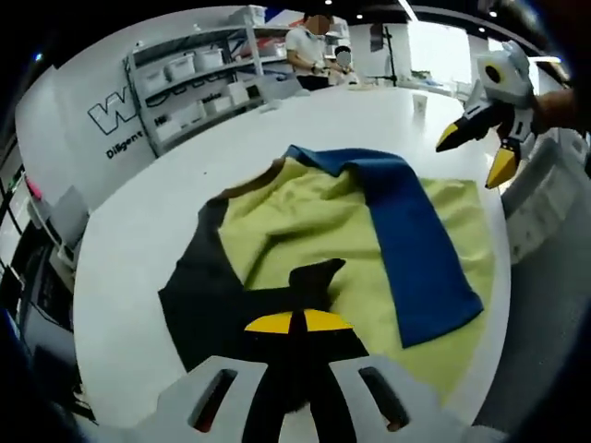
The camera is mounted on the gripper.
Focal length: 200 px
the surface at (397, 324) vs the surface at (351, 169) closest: surface at (397, 324)
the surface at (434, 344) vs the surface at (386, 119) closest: surface at (434, 344)
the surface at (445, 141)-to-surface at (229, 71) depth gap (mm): 1999
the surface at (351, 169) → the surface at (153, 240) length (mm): 340
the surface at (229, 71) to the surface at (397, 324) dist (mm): 3316
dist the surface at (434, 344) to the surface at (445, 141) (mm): 234
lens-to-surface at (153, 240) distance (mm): 275
